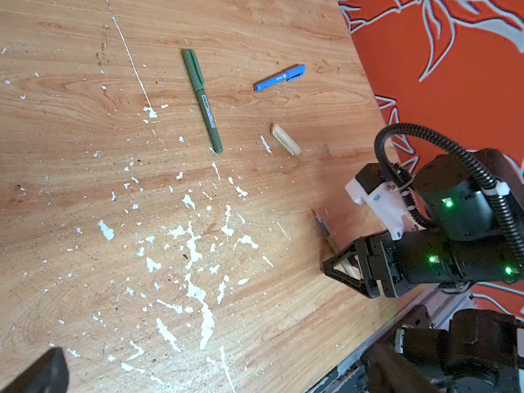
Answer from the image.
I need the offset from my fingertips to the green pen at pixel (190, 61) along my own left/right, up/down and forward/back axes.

left by 31 mm, up by 39 mm and forward by 377 mm

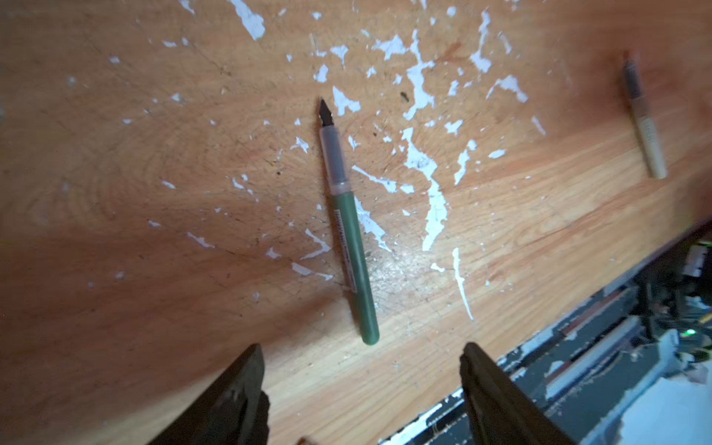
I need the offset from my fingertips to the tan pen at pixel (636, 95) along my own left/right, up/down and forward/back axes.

right by 249 mm, up by 77 mm and forward by 179 mm

